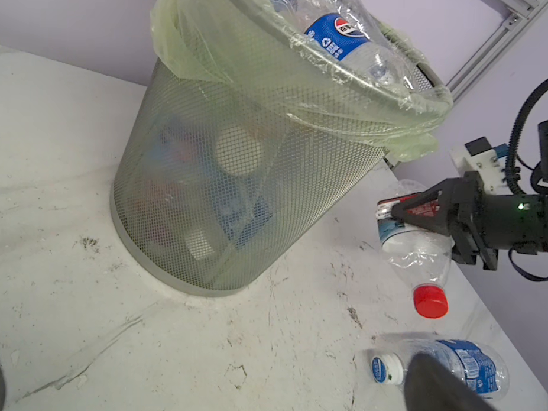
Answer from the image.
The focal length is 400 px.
Q: Can you tell me which is farther away, the blue-labelled bottle @ (464, 362) or the point at (142, 407)?
A: The blue-labelled bottle @ (464, 362).
Q: Give me the range from the camera to the point at (174, 69).
A: About 30.6 centimeters.
Q: Work out how far the point at (238, 161) is from the camera's viewpoint.
A: About 32.6 centimeters.
Q: How far from the camera would you say the point at (25, 377) is?
A: About 30.3 centimeters.
Q: What's the range from the camera to the point at (354, 115)?
A: About 27.8 centimeters.
Q: distance from the blue-labelled bottle @ (464, 362) to the point at (238, 161)?
A: About 38.3 centimeters.
